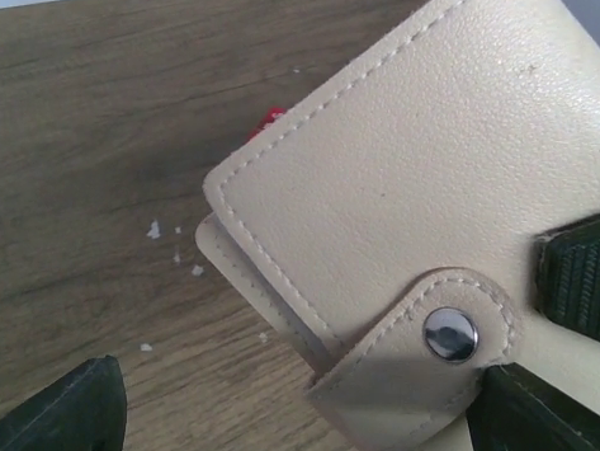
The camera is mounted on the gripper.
Report the depth value at the spot at pixel (438, 108). Roughly is fine.
About 8 centimeters.
Where along the depth axis is the spot at pixel (461, 93), counting from the camera? Roughly is fine.
About 8 centimeters.
Please tell me the depth of the spot at pixel (247, 332) as seen from the camera. Roughly is fine.
About 34 centimeters.
Does the spot at pixel (392, 117) lie beyond 20 centimeters of the camera? Yes or no?
No.
How far do you reckon the spot at pixel (390, 164) is from the spot at pixel (510, 287)? Roughly is fine.
About 3 centimeters.
From the spot at pixel (438, 108), how far is the spot at pixel (247, 332)? Roughly is fine.
About 28 centimeters.
